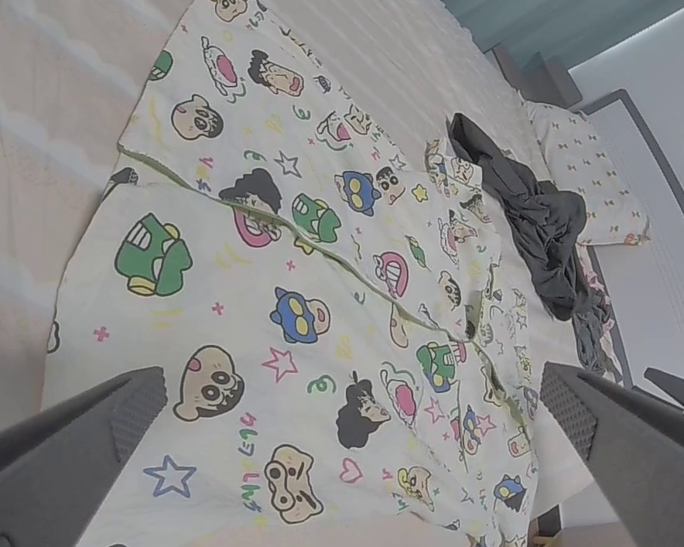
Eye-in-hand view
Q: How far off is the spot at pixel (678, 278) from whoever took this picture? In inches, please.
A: Roughly 47.9 inches.
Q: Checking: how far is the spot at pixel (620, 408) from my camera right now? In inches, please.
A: Roughly 2.7 inches.
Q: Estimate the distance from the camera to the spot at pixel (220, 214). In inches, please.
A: Roughly 10.2 inches.
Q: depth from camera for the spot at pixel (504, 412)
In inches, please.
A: Roughly 18.5 inches.
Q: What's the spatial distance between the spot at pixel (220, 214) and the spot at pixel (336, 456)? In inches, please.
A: Roughly 7.3 inches.
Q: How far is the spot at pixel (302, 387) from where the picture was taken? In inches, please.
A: Roughly 10.9 inches.
